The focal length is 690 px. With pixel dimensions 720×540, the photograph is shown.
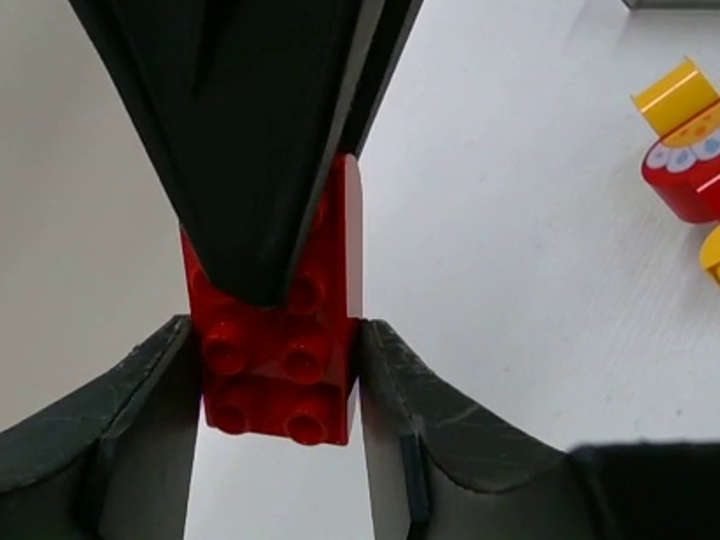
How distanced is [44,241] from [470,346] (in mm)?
367

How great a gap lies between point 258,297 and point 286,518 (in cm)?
42.8

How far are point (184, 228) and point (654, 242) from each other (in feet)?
1.11

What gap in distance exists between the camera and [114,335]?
2.042 ft

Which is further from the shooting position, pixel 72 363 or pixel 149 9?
pixel 72 363

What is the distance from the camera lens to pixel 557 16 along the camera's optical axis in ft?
1.69

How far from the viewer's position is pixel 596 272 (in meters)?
0.41

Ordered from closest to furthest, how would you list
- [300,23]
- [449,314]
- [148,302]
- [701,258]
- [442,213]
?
[300,23] → [701,258] → [449,314] → [442,213] → [148,302]

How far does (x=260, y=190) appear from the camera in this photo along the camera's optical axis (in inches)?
4.12

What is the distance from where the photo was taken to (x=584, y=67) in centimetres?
47.7

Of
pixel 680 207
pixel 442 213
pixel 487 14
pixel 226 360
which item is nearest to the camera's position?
pixel 226 360

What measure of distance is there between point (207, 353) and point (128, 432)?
47 millimetres

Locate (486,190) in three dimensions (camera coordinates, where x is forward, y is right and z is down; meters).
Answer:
(0.495, 0.089, -0.057)

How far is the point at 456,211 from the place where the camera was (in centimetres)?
50.7

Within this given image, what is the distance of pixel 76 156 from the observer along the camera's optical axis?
0.56m

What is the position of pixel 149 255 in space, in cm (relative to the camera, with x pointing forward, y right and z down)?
(62.2, -19.5, -1.4)

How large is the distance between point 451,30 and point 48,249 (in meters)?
0.40

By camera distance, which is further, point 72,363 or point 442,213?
point 72,363

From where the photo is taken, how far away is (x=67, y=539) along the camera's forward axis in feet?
0.21

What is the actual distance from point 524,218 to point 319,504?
0.796ft

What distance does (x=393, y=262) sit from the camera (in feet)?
1.75

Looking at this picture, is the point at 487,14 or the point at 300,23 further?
the point at 487,14

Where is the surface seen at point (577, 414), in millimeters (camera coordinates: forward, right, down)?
(382, 117, 78)
